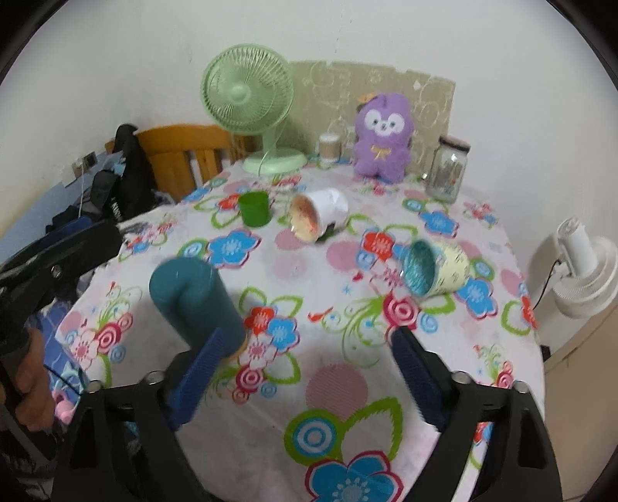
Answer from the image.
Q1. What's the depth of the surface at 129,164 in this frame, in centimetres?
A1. 69.3 cm

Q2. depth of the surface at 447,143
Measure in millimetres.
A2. 380 mm

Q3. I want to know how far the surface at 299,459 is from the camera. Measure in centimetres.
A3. 15.4 cm

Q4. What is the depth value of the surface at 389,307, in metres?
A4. 0.271 m

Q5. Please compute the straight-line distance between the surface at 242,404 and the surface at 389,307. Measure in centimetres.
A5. 19.7 cm

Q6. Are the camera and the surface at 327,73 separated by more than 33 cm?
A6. yes

